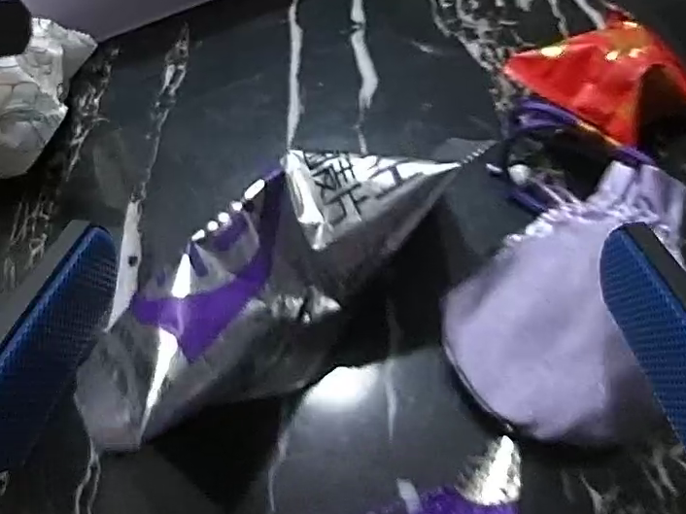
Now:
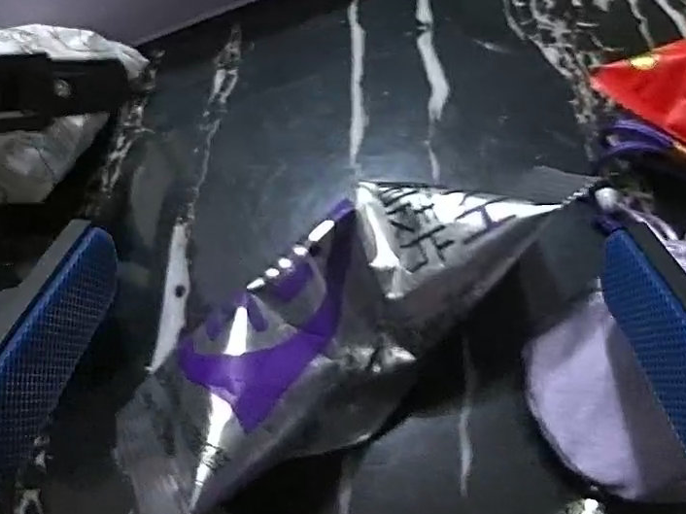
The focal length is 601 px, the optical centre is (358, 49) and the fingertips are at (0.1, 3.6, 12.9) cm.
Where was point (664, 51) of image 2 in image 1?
[572, 41]
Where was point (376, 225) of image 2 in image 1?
[303, 186]
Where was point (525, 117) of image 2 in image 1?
[447, 104]
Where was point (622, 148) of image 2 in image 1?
[531, 126]
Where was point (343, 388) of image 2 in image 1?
[277, 336]
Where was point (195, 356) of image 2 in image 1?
[145, 301]
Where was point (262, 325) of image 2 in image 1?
[203, 271]
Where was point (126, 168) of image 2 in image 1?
[85, 153]
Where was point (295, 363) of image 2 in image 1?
[233, 305]
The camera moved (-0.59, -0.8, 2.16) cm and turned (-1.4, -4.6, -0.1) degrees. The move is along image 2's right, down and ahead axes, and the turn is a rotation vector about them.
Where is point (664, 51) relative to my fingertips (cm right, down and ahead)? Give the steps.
In image 1: (572, 41)
Lens distortion: too large to triangulate
Depth by eye ≈ 16.9 cm
Right of the camera ≈ 9.5 cm
Down from the camera ≈ 0.1 cm
Offset = (right, down, depth) - fingertips = (9.5, 0.1, 16.9) - (0.1, 3.6, 12.9) = (9.4, -3.5, 4.0) cm
Between the fingers? no
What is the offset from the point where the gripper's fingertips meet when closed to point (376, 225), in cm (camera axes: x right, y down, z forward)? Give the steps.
In image 1: (303, 186)
Lens distortion: small
With the camera's turn undone = (303, 186) rotated by (1.4, 4.6, 0.1) degrees = (351, 170)
Parallax in y = 170 - 225 = -55 px
Pixels from centre = 170 - 49 = 121 px
Depth = (focal length * move down - pixels from centre * move ahead) / parallax = (601 * (-0.8) - 121 * 2.16) / (-55) = (-480.8 - 261.36) / (-55) = -742.16 / (-55) = 13.5 cm
Right of the camera = (x - centre x) * depth / focal length = (376 - 358) * 13.5 / 601 = 0.4 cm
Down from the camera = (y - centre y) * depth / focal length = (225 - 49) * 13.5 / 601 = 4.0 cm
Offset = (right, down, depth) - fingertips = (0.4, 4.0, 13.5) - (0.1, 3.6, 12.9) = (0.3, 0.4, 0.6) cm
Between the fingers? yes
